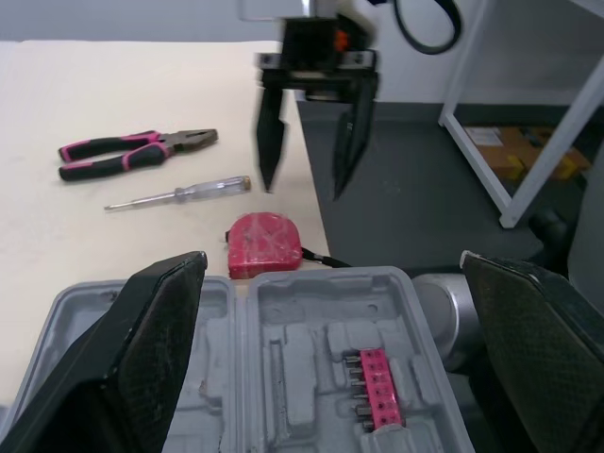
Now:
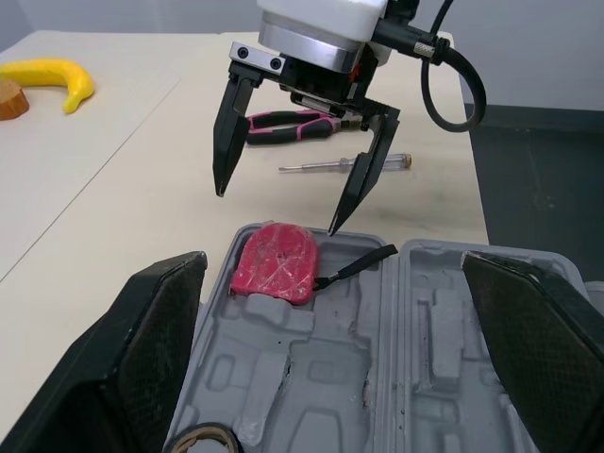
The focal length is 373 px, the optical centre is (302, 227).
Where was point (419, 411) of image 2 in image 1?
out of view
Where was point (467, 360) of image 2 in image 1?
[323, 395]
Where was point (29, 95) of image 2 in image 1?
out of view
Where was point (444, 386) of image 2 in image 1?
[301, 432]
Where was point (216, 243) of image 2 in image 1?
[26, 316]
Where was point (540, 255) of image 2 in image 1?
[378, 270]
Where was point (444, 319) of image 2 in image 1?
[295, 358]
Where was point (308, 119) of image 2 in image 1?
[136, 145]
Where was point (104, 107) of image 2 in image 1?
out of view
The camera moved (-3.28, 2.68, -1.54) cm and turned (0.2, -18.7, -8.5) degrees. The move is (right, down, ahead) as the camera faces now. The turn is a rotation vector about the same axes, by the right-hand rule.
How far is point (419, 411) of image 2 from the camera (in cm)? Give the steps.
Match in image 1: out of view, so can't triangulate
Estimated depth ≈ 20.4 cm
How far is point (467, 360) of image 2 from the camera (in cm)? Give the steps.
Match in image 1: (323, 395)
Lens distortion: small
Without the rotation = (323, 395) rotated by (-0.2, 18.7, 8.5) degrees = (424, 418)
Disparity in y = 418 - 360 = 58 px
Pixels from centre = 418 - 227 = 191 px
Depth = (focal length × move down - pixels from centre × move ahead) / disparity = (373 × 2.68 - 191 × (-1.54)) / 58 = (999.64 - (-294.14)) / 58 = 1293.78 / 58 = 22.3 cm
